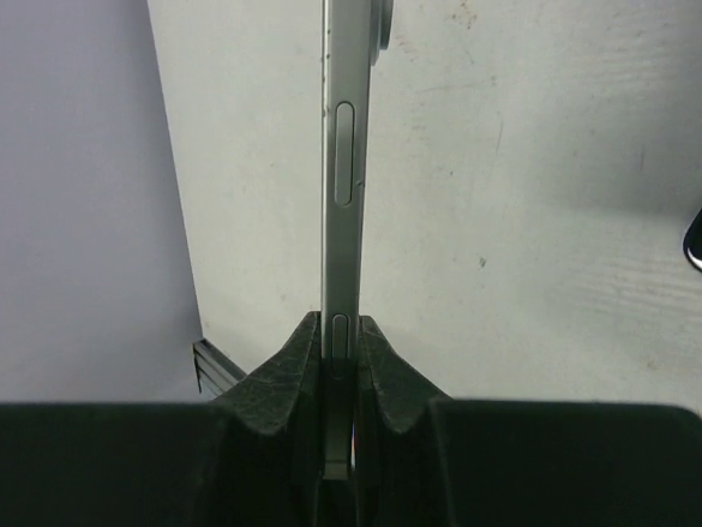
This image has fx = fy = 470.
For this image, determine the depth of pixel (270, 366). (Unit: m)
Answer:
0.098 metres
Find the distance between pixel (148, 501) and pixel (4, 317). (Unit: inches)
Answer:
28.8 inches
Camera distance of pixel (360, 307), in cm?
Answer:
36.2 centimetres
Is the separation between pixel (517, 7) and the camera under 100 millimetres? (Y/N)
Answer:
N
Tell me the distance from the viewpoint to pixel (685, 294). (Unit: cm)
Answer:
18.0 centimetres
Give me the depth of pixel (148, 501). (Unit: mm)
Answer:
30 millimetres
